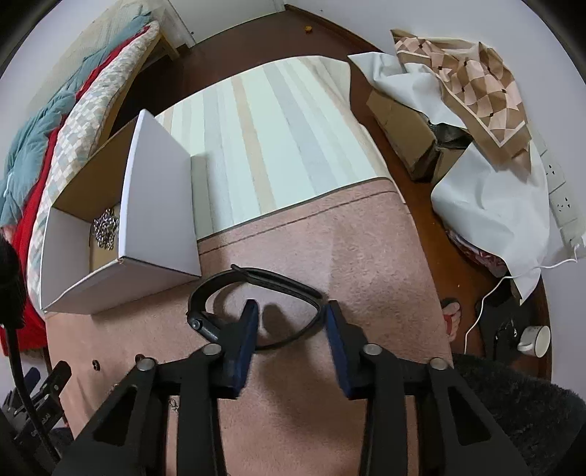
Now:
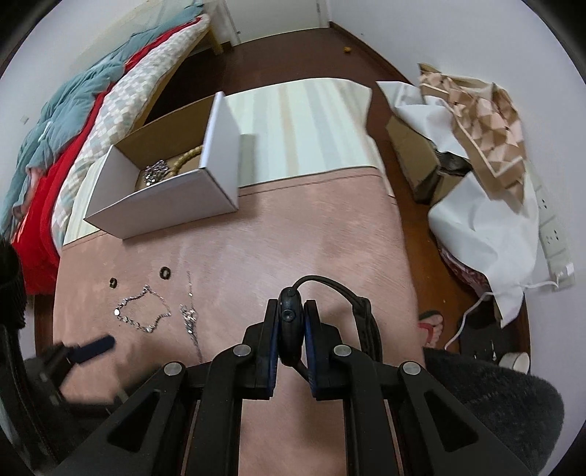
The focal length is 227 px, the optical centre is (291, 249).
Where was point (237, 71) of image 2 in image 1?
[196, 73]
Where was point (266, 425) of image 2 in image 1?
out of view
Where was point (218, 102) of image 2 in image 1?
[138, 131]
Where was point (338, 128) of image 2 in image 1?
[321, 123]
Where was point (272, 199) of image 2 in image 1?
[245, 255]
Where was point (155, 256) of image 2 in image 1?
[125, 338]
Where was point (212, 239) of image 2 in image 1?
[180, 319]
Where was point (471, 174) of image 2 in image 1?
[472, 145]
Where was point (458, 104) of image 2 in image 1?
[443, 69]
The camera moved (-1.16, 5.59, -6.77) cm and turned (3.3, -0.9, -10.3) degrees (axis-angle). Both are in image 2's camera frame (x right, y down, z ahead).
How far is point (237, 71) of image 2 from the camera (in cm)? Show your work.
Match in image 1: (196, 73)
Lens distortion: too large to triangulate
Estimated depth ≈ 118.7 cm
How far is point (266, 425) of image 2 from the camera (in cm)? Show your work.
Match in image 1: out of view, so can't triangulate
Estimated depth ≈ 15.0 cm
